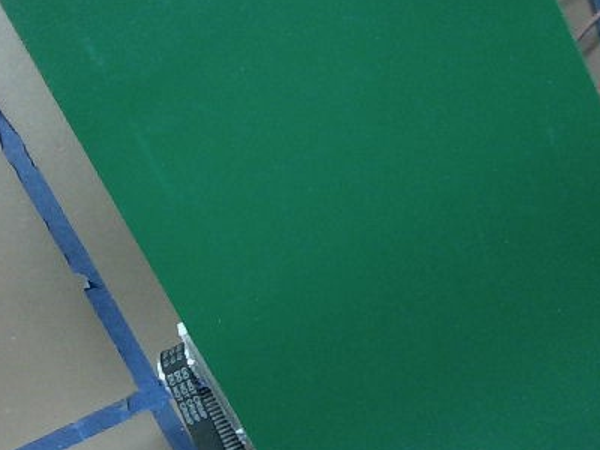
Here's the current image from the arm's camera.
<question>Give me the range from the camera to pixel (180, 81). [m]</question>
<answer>From the viewpoint of this photo, pixel (180, 81) is 0.215 metres away.</answer>
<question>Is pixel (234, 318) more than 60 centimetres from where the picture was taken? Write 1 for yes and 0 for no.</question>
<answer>0</answer>
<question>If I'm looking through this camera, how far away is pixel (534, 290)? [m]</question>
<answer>The distance between the lens and pixel (534, 290) is 0.226 metres.</answer>
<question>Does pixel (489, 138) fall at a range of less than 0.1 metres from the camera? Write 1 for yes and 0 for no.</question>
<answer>0</answer>
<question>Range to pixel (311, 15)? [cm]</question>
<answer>In camera coordinates, pixel (311, 15) has a depth of 21.2 centimetres.</answer>
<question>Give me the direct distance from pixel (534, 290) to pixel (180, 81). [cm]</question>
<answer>The 3D distance between pixel (534, 290) and pixel (180, 81) comes to 13.0 centimetres.</answer>
